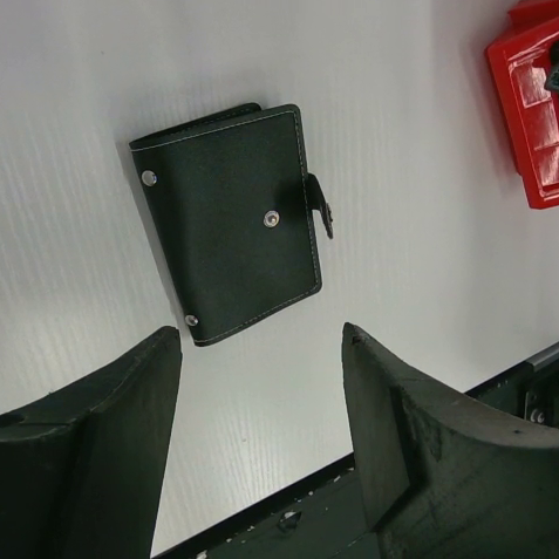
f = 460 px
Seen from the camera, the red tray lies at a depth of 10.9 inches.
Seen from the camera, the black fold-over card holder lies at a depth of 8.5 inches.
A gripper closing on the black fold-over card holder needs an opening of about 3.4 inches.
